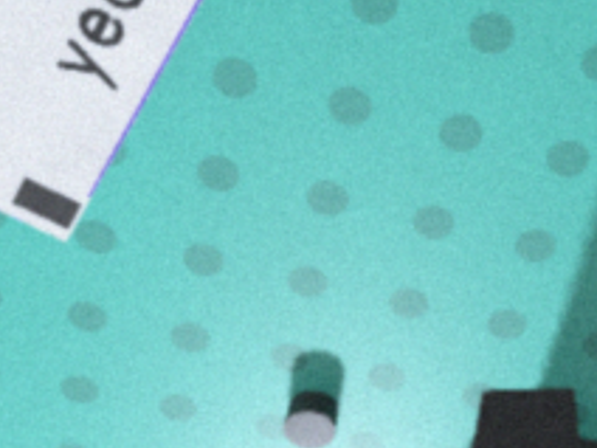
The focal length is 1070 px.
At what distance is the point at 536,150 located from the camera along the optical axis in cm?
34.1

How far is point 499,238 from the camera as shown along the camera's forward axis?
0.363 m

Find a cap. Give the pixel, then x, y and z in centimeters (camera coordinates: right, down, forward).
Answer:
(311,418), at (0.6, 7.2, 40.7)

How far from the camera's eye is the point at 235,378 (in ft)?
1.367

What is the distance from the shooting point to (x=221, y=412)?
0.428m

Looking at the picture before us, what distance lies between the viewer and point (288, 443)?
43.3 centimetres
